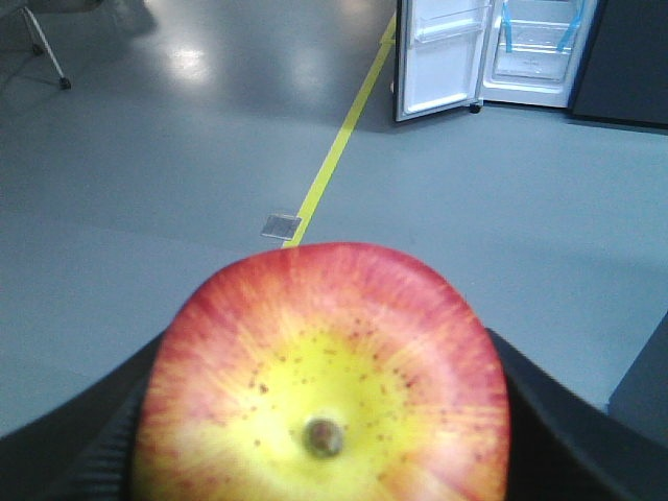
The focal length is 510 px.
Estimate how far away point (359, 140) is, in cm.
217.0
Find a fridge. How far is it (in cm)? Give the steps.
Pixel: (467, 52)
Edge pixels: (396, 60), (579, 60)
Size in the image = 579 − 396 = 183 px
Actual size ≈ 75.5 cm
Depth = focal length × actual size / size in the image = 510 × 75.5 / 183 = 210.4 cm
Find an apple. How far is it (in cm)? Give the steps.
Pixel: (326, 371)
Edge pixels: (152, 372), (502, 372)
Size in the image = 502 − 152 = 350 px
Actual size ≈ 6.0 cm
Depth = focal length × actual size / size in the image = 510 × 6.0 / 350 = 8.7 cm
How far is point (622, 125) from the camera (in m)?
2.122
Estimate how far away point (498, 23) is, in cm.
206.1
